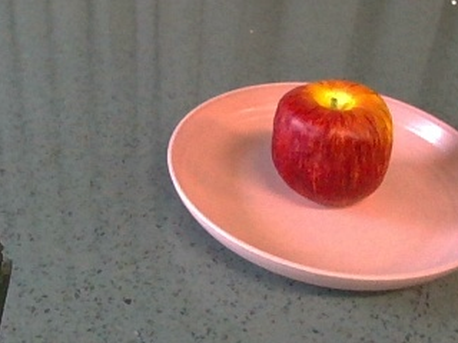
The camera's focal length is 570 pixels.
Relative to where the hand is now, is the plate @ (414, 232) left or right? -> From what I can see, right.
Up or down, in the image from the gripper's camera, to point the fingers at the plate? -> Down in the wrist-cam view.
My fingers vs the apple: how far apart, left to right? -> 7.2cm to the right.
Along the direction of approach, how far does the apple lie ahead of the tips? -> Looks like 18.3cm.
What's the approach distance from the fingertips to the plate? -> Close to 16.7cm.
